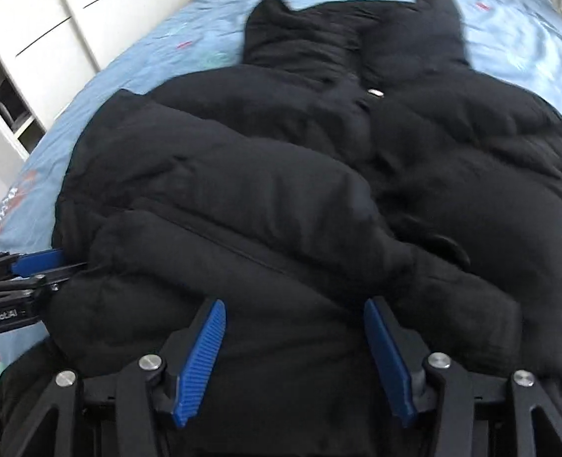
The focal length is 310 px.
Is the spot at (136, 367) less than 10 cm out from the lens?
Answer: Yes
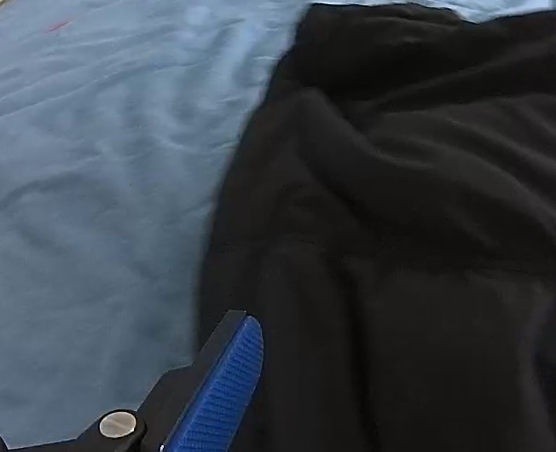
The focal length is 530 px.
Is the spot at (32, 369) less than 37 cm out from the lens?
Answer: Yes
